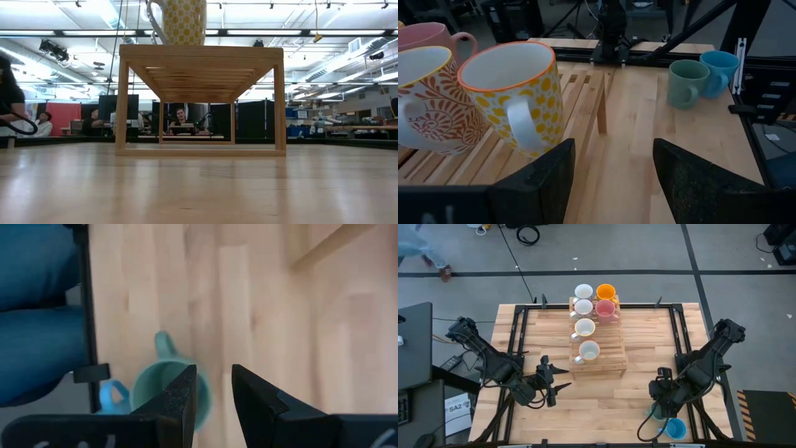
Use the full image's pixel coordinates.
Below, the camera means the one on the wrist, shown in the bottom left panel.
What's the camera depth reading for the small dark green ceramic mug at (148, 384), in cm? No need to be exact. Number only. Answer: 25
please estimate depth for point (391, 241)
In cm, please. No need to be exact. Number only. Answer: 29
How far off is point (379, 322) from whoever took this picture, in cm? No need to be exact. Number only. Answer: 29
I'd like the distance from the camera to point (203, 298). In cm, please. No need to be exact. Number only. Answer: 31
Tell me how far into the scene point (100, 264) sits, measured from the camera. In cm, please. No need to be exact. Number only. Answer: 31
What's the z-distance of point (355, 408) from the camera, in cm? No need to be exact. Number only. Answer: 30
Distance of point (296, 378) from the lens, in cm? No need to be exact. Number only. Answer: 30
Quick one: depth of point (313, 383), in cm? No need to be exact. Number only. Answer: 30
